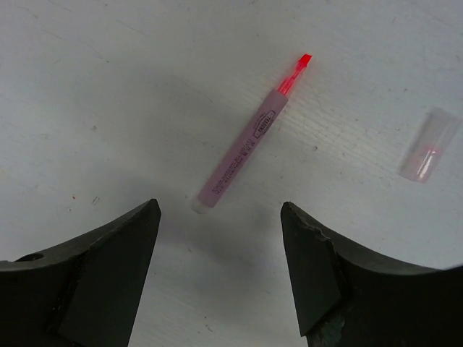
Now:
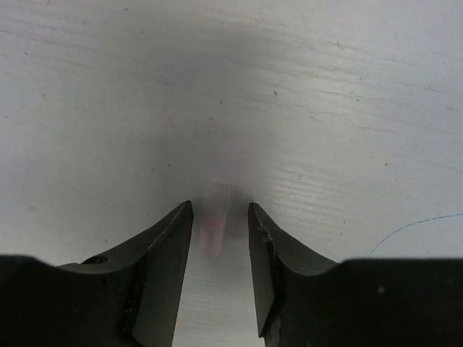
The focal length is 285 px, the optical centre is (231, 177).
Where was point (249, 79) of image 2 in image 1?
out of view
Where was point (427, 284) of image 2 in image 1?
on the gripper
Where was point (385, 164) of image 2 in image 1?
out of view
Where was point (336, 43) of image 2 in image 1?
out of view
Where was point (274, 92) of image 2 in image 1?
out of view
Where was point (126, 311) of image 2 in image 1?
on the gripper
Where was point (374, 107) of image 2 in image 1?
out of view
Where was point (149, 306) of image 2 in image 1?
on the gripper
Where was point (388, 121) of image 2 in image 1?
out of view
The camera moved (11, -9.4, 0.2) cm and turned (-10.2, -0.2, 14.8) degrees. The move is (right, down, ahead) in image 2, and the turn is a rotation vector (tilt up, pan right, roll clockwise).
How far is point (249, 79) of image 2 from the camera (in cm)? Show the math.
Match in image 1: out of view, so can't triangulate
Depth by eye ~ 12.8 cm
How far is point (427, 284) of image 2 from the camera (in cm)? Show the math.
Match in image 1: it moves with the camera, so can't triangulate
Depth by eye ~ 3.2 cm
